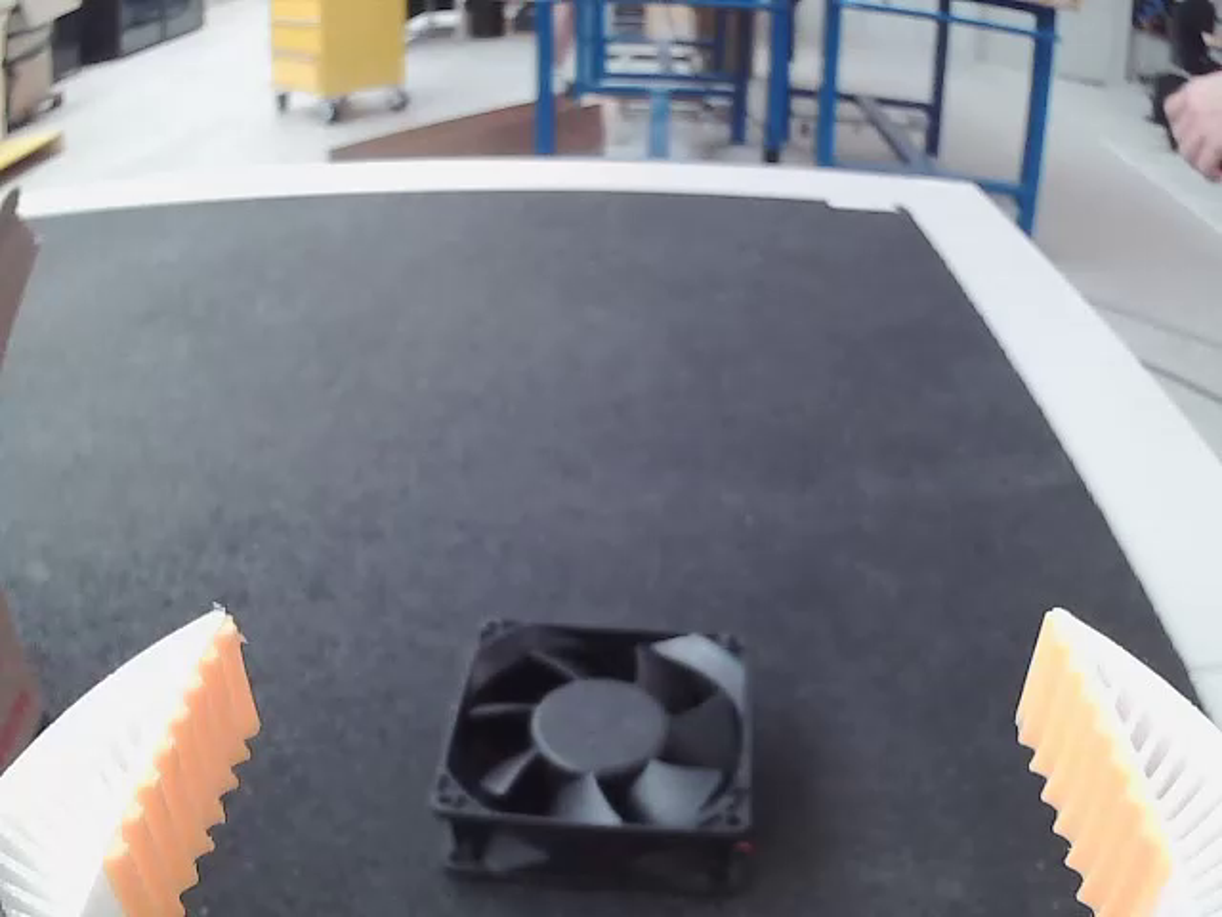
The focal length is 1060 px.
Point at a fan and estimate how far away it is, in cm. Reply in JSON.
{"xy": [596, 740], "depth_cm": 31.7}
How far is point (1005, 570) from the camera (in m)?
0.45
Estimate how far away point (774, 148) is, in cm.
321.8
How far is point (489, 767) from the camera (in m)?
0.31
